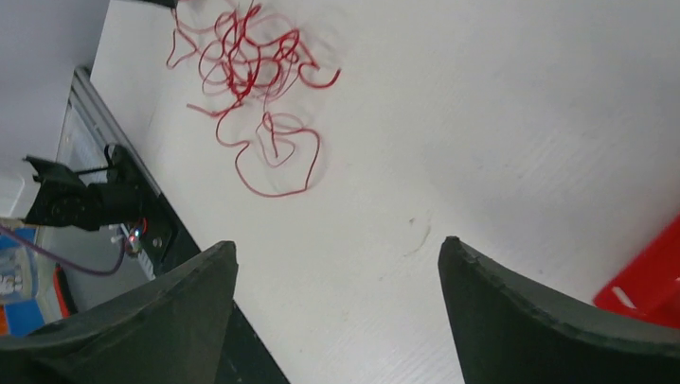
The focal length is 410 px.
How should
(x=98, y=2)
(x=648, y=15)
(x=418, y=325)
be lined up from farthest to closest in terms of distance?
(x=98, y=2)
(x=418, y=325)
(x=648, y=15)

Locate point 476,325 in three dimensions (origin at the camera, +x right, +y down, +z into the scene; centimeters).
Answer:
(3.6, 3.6, 10.8)

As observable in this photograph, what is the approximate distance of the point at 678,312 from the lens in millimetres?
223

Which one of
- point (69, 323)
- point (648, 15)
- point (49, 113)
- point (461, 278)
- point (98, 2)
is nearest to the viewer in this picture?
point (69, 323)

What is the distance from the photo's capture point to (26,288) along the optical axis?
866 millimetres

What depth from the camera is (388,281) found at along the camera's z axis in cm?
35.0

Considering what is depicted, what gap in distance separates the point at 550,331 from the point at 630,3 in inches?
10.02

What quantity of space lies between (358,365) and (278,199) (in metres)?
0.181

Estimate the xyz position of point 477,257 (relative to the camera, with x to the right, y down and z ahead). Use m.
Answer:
(0.040, 0.019, 0.119)

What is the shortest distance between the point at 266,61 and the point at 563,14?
0.911 ft

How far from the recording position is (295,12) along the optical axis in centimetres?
39.9

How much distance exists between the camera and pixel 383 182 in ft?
1.145

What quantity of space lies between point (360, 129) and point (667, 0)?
0.219 metres

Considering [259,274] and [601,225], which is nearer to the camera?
[601,225]

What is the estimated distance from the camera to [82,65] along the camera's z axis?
0.732 metres

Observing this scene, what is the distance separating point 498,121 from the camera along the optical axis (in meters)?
0.288

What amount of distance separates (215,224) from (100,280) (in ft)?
1.192

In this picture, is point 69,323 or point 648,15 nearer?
point 69,323

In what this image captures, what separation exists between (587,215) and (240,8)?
393mm

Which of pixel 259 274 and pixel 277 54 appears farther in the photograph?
pixel 259 274

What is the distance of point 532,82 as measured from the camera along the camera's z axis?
0.897 feet

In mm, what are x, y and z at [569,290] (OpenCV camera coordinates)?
(151, 65, 265)

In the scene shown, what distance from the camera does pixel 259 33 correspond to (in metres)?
0.433
